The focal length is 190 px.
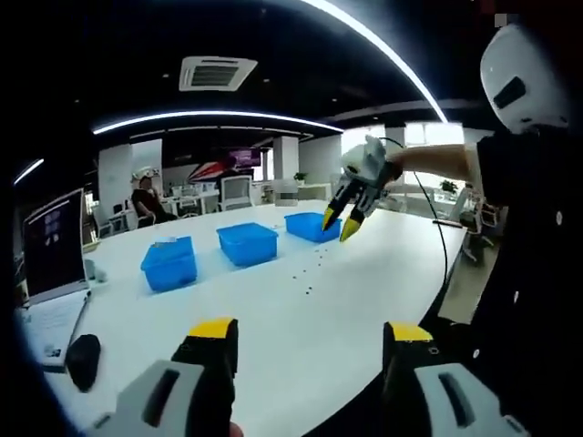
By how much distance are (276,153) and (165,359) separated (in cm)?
531.9

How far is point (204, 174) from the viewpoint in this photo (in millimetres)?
4022

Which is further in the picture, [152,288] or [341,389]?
[152,288]

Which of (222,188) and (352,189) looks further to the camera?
(222,188)

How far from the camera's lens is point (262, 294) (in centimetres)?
30.3

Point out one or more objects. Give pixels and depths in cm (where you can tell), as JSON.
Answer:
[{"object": "white bench", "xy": [301, 337], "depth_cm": 21.3}, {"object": "laptop", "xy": [50, 246]}, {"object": "black mouse", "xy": [83, 357]}]

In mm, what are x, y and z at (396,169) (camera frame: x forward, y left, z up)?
(350, -191, 138)

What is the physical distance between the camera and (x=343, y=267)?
39.2 centimetres

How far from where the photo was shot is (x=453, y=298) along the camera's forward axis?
122.7cm

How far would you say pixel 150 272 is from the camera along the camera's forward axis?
274 millimetres

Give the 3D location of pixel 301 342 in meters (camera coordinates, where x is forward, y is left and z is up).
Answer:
(0.204, 0.004, -0.127)

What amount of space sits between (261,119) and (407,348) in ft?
15.76

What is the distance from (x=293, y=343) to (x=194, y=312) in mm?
162

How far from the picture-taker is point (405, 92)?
7.889 ft

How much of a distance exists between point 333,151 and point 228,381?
5.39 meters

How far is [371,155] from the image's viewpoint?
0.29 meters

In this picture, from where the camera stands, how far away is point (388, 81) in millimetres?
2161

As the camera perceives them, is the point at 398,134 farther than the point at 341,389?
Yes
